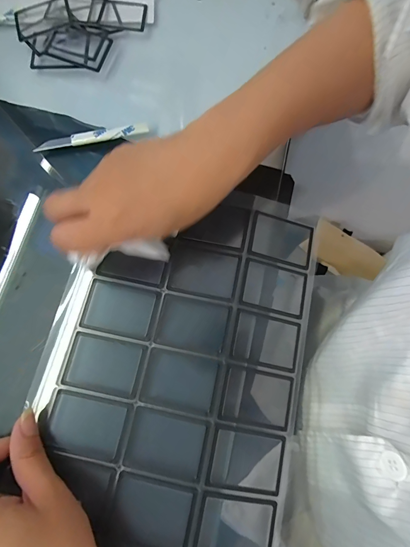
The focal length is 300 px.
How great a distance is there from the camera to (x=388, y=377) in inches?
8.13

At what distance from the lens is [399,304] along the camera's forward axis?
193mm

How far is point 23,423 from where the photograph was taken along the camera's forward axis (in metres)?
0.214

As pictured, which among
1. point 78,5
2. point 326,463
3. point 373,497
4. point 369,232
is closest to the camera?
point 373,497

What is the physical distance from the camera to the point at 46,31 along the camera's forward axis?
327mm

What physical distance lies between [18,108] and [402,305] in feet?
1.304

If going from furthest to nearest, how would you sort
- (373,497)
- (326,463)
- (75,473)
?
(326,463) > (75,473) > (373,497)

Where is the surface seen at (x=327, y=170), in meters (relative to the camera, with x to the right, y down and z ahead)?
(0.278, -0.232, 0.674)

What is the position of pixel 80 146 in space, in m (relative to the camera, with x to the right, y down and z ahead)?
(-0.122, -0.125, 0.298)

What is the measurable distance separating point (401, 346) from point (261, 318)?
10.3cm

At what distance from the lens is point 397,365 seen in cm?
20.2

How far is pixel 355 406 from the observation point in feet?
0.810

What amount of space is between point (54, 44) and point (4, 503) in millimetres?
408

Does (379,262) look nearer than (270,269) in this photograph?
No

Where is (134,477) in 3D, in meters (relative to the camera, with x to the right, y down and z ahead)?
(-0.052, 0.153, 0.219)

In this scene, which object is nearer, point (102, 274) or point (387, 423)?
point (387, 423)

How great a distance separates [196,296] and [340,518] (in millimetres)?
217

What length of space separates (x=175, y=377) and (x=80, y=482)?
0.102 m

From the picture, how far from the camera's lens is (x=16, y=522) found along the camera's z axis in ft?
0.564

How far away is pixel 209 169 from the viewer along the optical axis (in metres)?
0.222

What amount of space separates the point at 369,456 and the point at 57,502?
213mm

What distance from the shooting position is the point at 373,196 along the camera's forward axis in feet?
2.265

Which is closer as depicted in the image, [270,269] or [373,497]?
[373,497]
